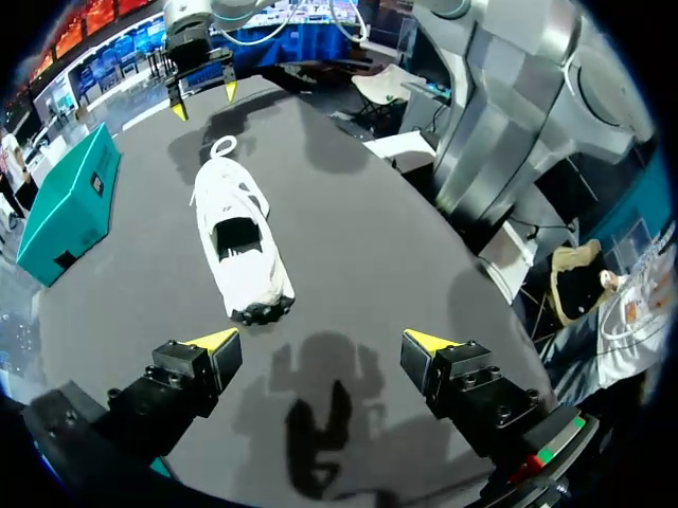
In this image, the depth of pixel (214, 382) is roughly 0.070 m.
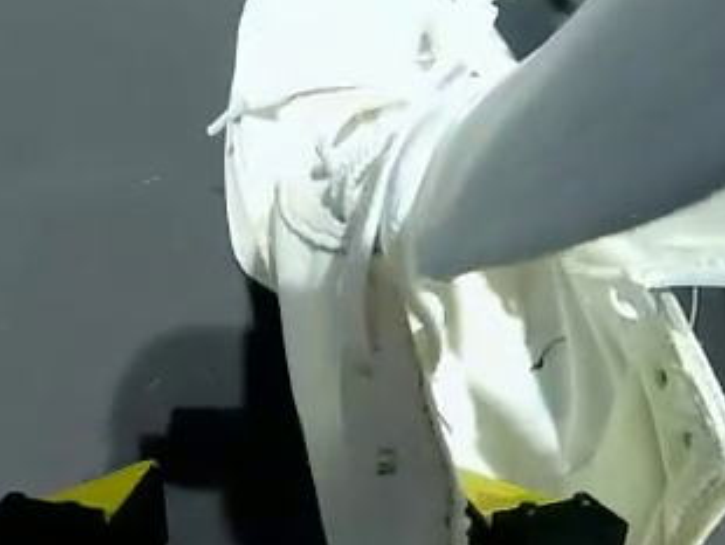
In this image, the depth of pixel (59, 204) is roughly 0.165 m.
